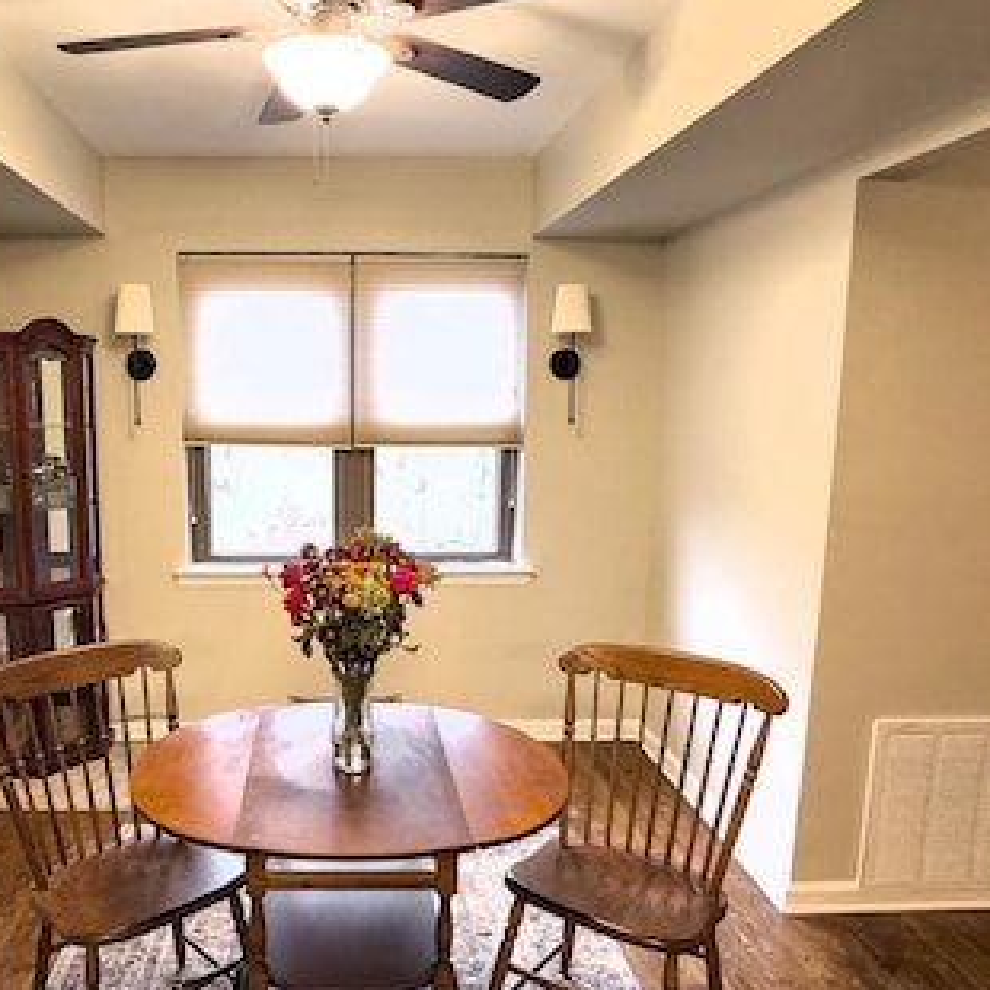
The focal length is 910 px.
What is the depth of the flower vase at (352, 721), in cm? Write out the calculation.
Edge pixels: (352, 666), (352, 777)
Physical size ≈ 26.0 cm
Size in pixels = 777 − 666 = 111 px
Depth = focal length × physical size ÷ size in pixels = 910 × 26.0 ÷ 111 = 213.2 cm
